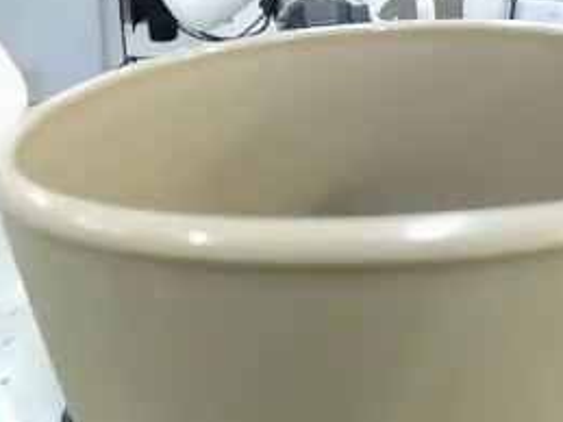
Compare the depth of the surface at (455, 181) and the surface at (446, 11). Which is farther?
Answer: surface at (446, 11)
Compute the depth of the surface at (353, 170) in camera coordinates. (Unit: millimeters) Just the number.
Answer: 123
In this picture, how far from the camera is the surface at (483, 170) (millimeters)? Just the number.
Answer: 118
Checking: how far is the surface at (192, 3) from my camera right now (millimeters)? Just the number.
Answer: 818
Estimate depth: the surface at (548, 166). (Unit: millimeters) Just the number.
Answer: 111
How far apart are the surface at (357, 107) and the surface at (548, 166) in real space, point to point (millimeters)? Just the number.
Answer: 31
